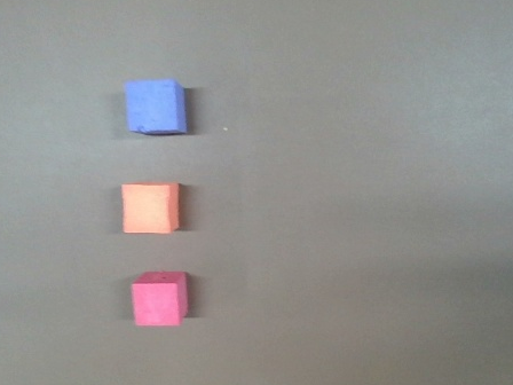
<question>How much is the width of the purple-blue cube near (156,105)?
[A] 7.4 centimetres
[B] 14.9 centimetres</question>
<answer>A</answer>
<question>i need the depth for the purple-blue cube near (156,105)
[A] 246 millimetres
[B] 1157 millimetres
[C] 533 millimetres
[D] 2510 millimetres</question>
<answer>C</answer>
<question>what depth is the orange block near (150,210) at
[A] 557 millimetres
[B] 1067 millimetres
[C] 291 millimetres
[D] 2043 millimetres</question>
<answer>A</answer>
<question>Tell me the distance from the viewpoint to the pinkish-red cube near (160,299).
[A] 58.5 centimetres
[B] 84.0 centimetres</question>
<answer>A</answer>
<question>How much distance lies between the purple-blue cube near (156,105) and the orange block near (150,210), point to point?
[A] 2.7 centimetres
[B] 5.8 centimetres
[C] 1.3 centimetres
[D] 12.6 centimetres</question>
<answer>D</answer>
